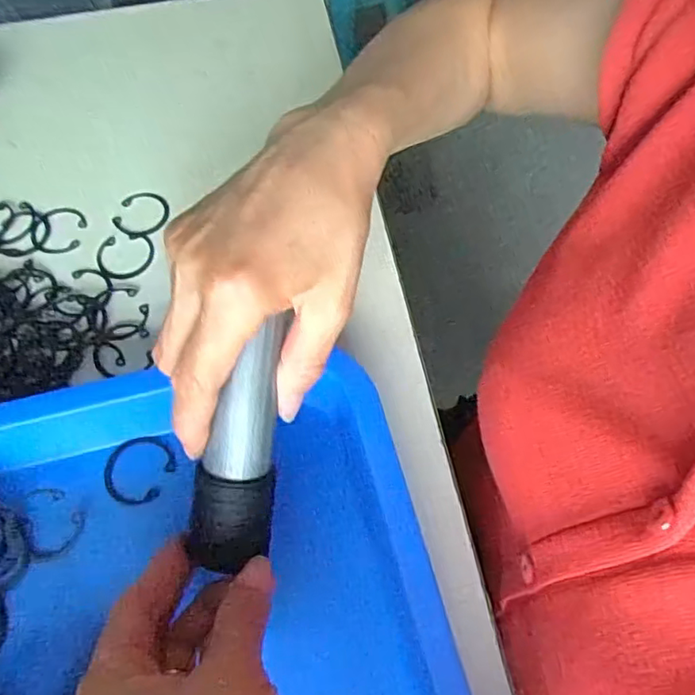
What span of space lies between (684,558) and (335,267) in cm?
15.4

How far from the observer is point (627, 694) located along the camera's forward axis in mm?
175

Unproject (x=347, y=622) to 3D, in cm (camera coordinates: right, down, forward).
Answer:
(0.0, 14.1, 29.8)

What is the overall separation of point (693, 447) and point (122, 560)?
0.261 metres

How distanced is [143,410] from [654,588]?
24.1cm

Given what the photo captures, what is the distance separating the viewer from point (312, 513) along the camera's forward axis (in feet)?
1.021

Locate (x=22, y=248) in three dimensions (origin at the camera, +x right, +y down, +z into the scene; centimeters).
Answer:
(-20.9, -6.4, 37.3)

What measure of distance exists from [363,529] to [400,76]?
23.6cm

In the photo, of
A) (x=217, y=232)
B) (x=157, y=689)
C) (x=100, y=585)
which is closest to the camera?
(x=157, y=689)

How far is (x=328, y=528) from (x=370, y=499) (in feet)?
0.090

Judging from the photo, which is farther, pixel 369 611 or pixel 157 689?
pixel 369 611

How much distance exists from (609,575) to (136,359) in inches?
10.60

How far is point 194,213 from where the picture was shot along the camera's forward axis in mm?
241

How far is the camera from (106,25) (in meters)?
0.447

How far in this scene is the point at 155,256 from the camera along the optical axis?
372 millimetres

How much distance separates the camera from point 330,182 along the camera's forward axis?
23.5 cm

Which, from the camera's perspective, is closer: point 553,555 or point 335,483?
point 553,555

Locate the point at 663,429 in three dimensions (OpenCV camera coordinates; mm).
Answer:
(97, 25, 178)

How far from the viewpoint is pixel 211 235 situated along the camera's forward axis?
0.744 ft

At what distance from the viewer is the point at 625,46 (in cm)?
21.7

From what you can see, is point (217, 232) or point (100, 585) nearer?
point (217, 232)

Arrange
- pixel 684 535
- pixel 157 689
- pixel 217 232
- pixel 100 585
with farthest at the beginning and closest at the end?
pixel 100 585
pixel 217 232
pixel 157 689
pixel 684 535

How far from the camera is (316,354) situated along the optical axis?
250mm
